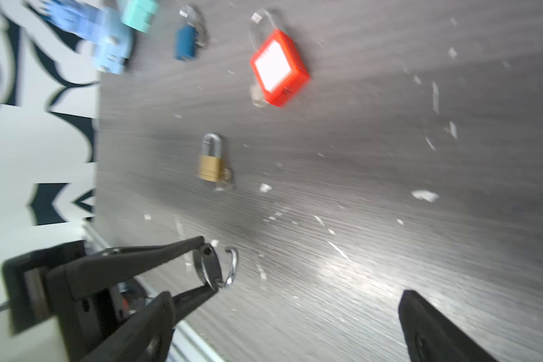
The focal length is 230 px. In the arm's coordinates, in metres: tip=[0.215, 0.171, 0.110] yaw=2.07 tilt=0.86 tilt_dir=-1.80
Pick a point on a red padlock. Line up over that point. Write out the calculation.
Red padlock: at (277, 64)
Spot straight below the gripper: (371, 253)
Error right in the picture ≈ -0.066 m
Error up in the picture ≈ 0.141 m
Picture right, in the arm's axes = (cos(yaw), sin(yaw)) = (cos(2.07), sin(2.07)) = (-0.479, 0.878)
Picture up, in the arm's axes = (-sin(yaw), cos(yaw)) = (-0.878, -0.479)
Move = error right · picture right + error up · picture up = -0.066 · (-0.479, 0.878) + 0.141 · (-0.878, -0.479) = (-0.092, -0.125) m
Target = tip + move = (0.215, 0.171) + (-0.092, -0.125) = (0.123, 0.046) m
Distance to move = √((-0.092)² + (-0.125)²) = 0.155 m
Already lined up (within 0.02 m)? 0.155 ≥ 0.02, so no
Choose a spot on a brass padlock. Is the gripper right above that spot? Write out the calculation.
Brass padlock: at (210, 156)
Spot straight below the gripper: (371, 253)
Error right in the picture ≈ -0.178 m
Error up in the picture ≈ 0.077 m
Picture right, in the arm's axes = (cos(yaw), sin(yaw)) = (cos(2.07), sin(2.07)) = (-0.479, 0.878)
Picture up, in the arm's axes = (-sin(yaw), cos(yaw)) = (-0.878, -0.479)
Move = error right · picture right + error up · picture up = -0.178 · (-0.479, 0.878) + 0.077 · (-0.878, -0.479) = (0.018, -0.193) m
Target = tip + move = (0.215, 0.171) + (0.018, -0.193) = (0.233, -0.022) m
Distance to move = √(0.018² + (-0.193)²) = 0.194 m
Lined up (within 0.02 m)? 0.194 ≥ 0.02, so no
